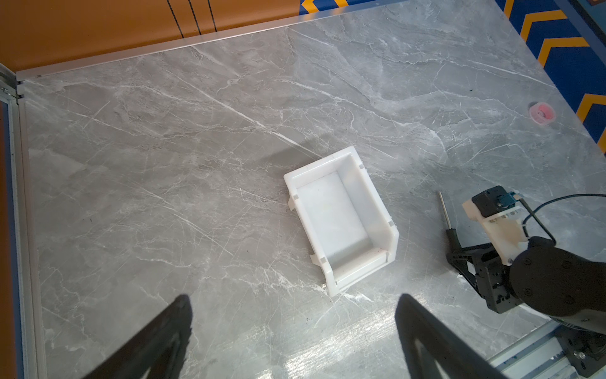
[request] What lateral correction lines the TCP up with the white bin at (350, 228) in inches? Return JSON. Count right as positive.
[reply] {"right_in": 3.5}
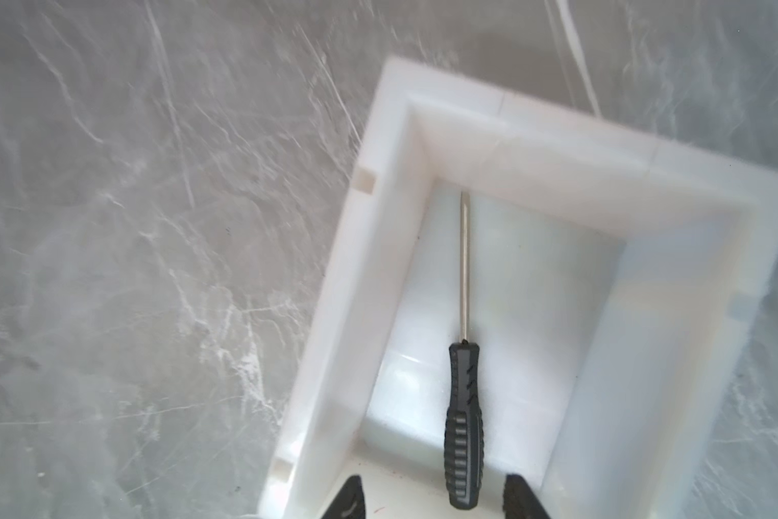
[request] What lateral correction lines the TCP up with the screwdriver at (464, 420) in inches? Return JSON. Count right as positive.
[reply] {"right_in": 0.5}
